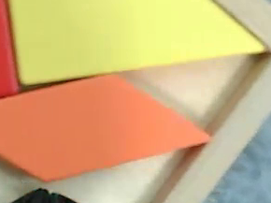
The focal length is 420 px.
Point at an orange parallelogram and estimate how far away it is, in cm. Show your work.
Position in the image: (76, 128)
Edges: (63, 84), (84, 172)
Apparent span = sqrt((84 - 63)^2 + (172 - 84)^2) = 90 px
Actual span: about 2.5 cm
Distance = focal length * actual span / apparent span = 420 * 2.5 / 90 = 11.7 cm
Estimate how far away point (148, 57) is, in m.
0.114
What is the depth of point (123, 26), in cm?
11.3
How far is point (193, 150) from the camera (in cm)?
12.3
